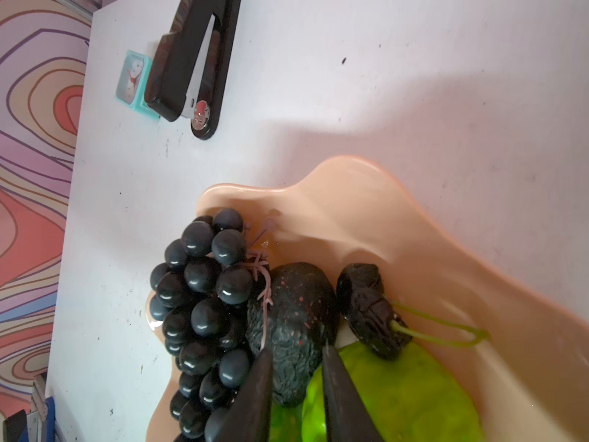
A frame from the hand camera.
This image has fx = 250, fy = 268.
If this photo were printed and then turned round through a half circle, which side would the bumpy lime-green ball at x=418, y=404 be on, right or left?
A: right
B: left
=> B
Looking from the bottom of the picture upward, is the dark rounded fruit at x=229, y=247 seen earlier than the bumpy lime-green ball?
A: yes
B: no
=> B
To push the bumpy lime-green ball off the nearer of the photo's left and right edges, which side of it do I poke, right or left?
A: left
B: right
=> A
When a scanner sweeps this picture from top to bottom, does it reach the dark rounded fruit at x=229, y=247 earlier than the bumpy lime-green ball?
A: yes
B: no
=> A
